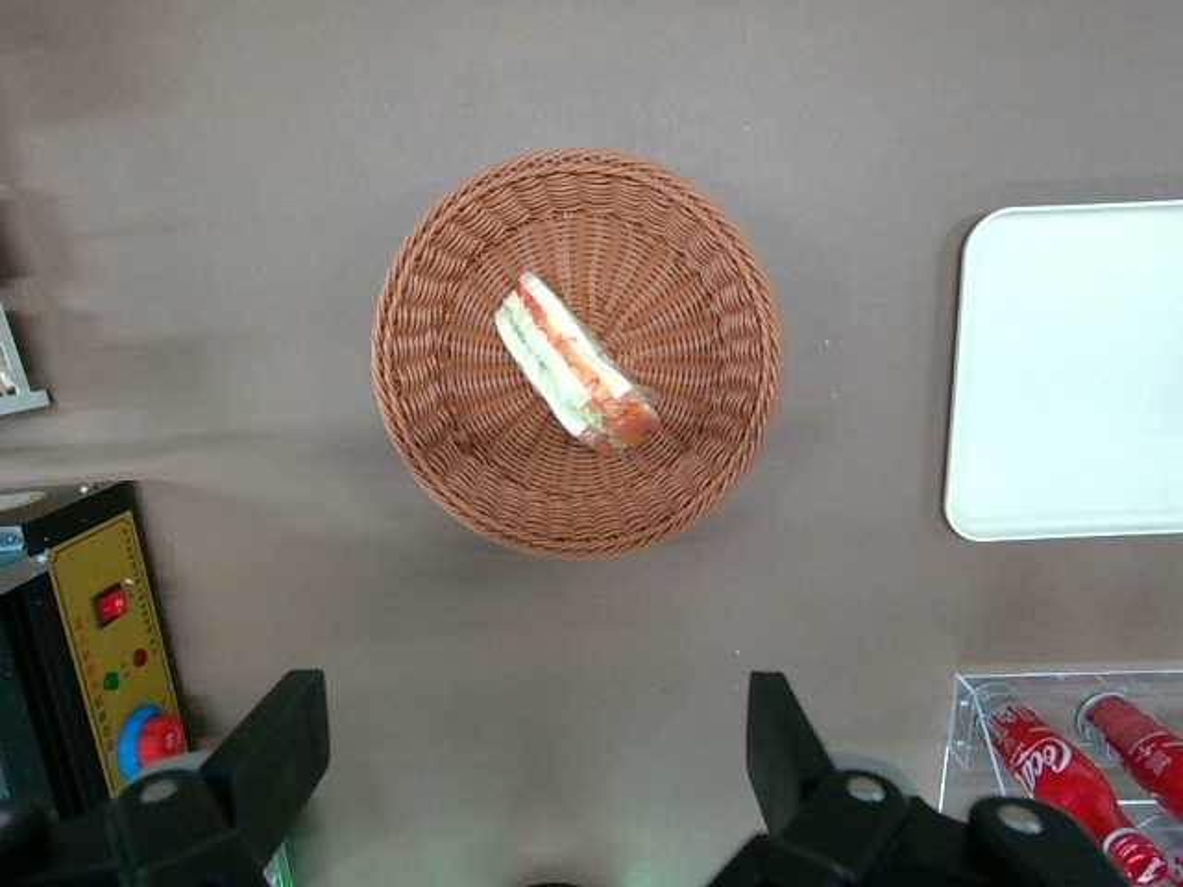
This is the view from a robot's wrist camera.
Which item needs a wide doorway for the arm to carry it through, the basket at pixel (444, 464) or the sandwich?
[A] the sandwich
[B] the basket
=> [B]
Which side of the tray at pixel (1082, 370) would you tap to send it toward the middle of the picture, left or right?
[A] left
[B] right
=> [B]
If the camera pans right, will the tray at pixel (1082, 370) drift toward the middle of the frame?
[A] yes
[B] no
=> [A]
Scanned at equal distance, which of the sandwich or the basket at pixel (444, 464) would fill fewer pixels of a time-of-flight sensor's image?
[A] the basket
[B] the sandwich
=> [B]
